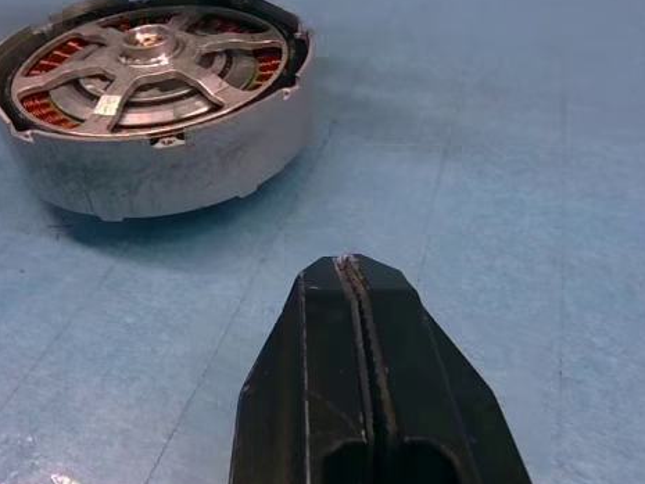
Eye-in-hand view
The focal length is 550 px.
The spot at pixel (373, 305) vs the spot at pixel (199, 298), which is nearer the lens? Tell me briefly.
The spot at pixel (373, 305), I think.
Estimate how far from the lens the spot at pixel (258, 359) is. Tell me briefly.
I'd estimate 3.1 inches.
How far does the spot at pixel (595, 186) sit from the spot at pixel (199, 298)? Tell me briefly.
They're about 4.9 inches apart.
In this picture, how far from the camera is the spot at pixel (416, 404)? Tell me briefly.
That's 2.6 inches.
Estimate the true distance between the spot at pixel (52, 352) and the spot at pixel (258, 359). Tell me briefly.
Roughly 3.0 inches.
Give me the range from the camera to the spot at pixel (595, 186). Tell me briefly.
The depth is 6.8 inches.
I want to know how far the spot at pixel (52, 352) is from the camera. Tell me briefly.
The spot at pixel (52, 352) sits about 5.1 inches away.
How far back from the lens is the spot at pixel (468, 122)? Tell me briefly.
7.6 inches, roughly.
